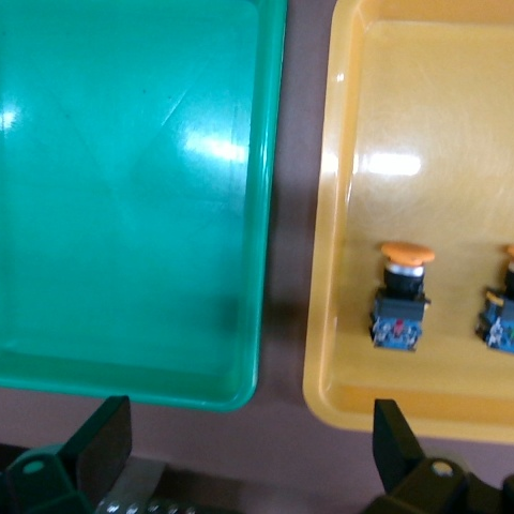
- The orange button @ (405,254) gets reached by a sideways scan starting at the image centre if the scan goes which way, right or left?
- right
- If the yellow tray @ (474,141) were dragged vertically to the bottom of the photo, would the bottom-left quarter contain it?
- no
- Scanning this image left to right, as in English, would you reach the green tray @ (107,127) before or after the centre?
- before
